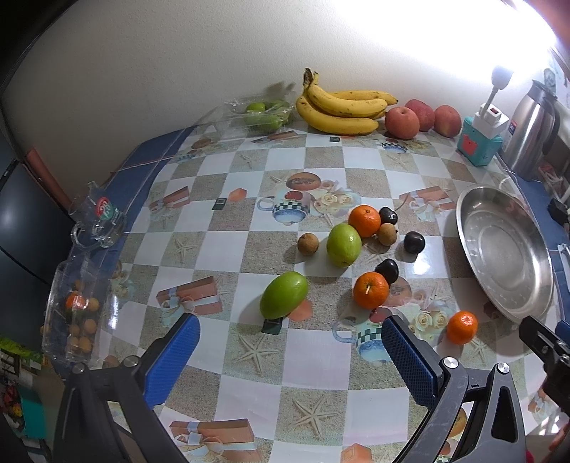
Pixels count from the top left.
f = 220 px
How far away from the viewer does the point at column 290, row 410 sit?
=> 18 cm
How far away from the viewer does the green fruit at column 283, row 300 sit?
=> 21 cm
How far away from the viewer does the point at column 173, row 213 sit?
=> 34 cm
